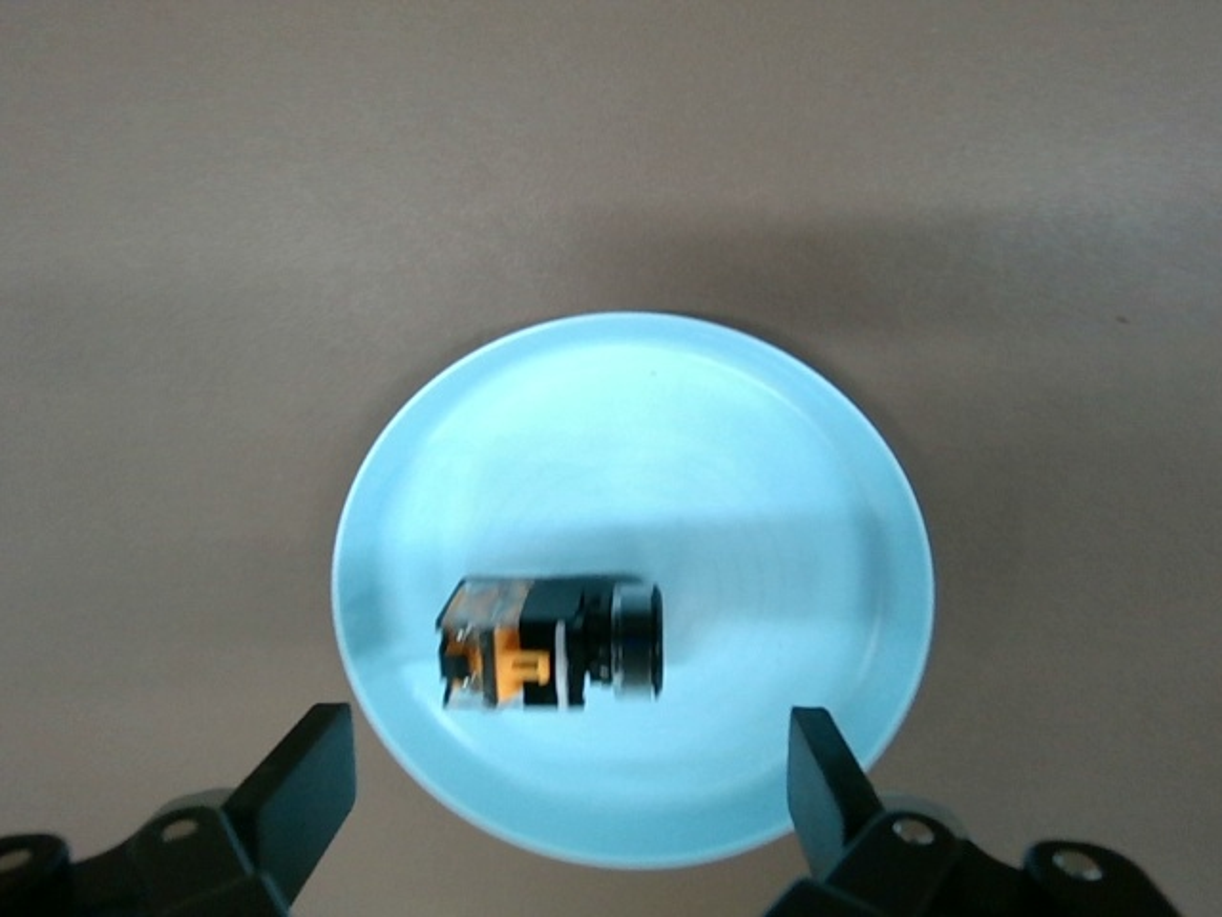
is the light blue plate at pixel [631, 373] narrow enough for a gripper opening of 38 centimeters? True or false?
True.

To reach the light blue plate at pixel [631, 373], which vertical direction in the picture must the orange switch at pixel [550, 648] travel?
up

